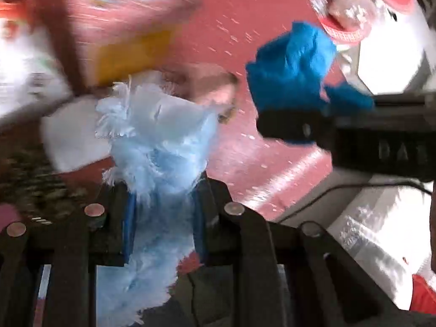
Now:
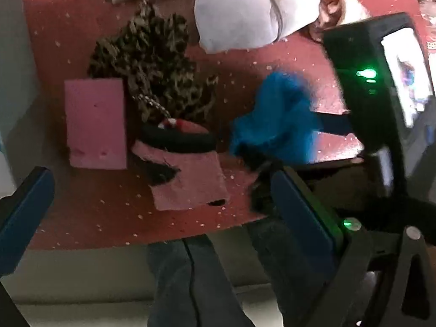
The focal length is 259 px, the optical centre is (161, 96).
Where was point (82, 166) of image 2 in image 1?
hidden
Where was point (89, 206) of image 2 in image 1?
hidden
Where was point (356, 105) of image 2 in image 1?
moved
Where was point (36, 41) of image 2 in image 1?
out of view
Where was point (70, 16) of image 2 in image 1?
out of view
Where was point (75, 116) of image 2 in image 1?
out of view
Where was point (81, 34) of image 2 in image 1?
out of view
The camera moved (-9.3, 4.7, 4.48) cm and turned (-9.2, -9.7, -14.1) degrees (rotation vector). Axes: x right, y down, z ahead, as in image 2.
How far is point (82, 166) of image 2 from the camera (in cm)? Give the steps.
Match in image 1: hidden, so can't triangulate
Depth ≈ 19.2 cm
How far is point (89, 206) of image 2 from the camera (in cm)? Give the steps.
Match in image 1: hidden, so can't triangulate
Depth ≈ 21.1 cm
